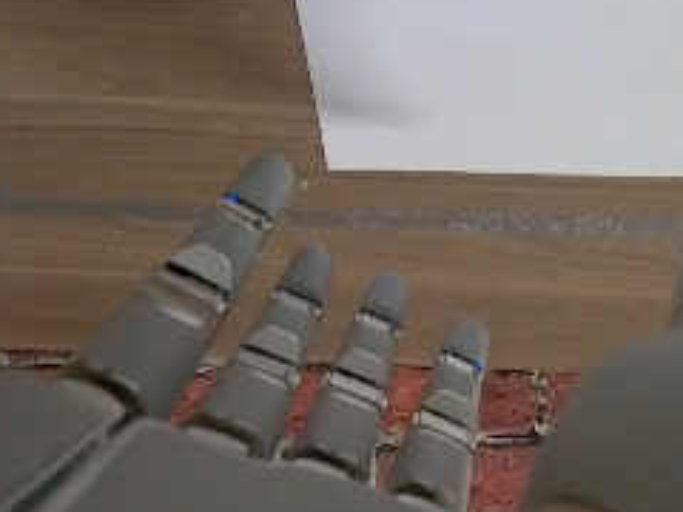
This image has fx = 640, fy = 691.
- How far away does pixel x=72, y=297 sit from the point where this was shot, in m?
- 0.50 metres.
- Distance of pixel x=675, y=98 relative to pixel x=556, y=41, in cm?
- 6 centimetres.
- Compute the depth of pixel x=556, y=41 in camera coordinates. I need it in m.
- 0.24 metres.
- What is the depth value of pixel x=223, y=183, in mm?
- 346 millimetres.
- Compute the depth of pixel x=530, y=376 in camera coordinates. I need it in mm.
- 575 millimetres.
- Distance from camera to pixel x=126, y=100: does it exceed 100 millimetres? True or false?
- True.
